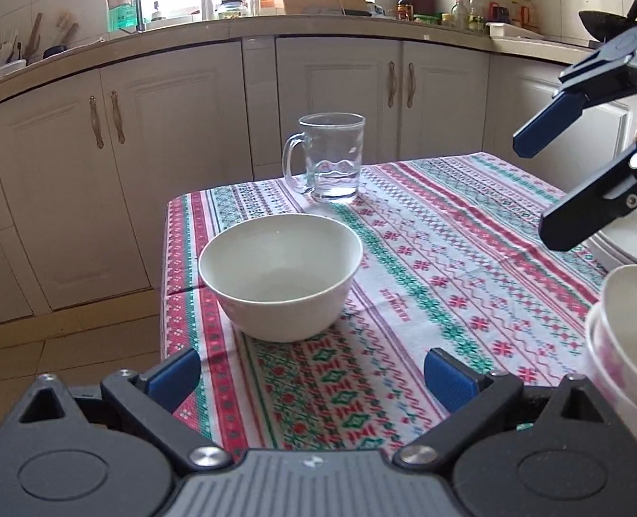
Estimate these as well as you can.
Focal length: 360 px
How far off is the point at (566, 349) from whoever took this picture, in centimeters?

approx. 21.3 centimeters

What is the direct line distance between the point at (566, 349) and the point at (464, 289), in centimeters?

approx. 10.1 centimeters

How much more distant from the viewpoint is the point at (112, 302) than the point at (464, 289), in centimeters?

approx. 71.5 centimeters

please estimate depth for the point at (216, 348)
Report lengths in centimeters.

approx. 23.6 centimeters

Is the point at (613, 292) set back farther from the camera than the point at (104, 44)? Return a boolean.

false

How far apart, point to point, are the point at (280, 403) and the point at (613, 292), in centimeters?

approx. 21.5 centimeters

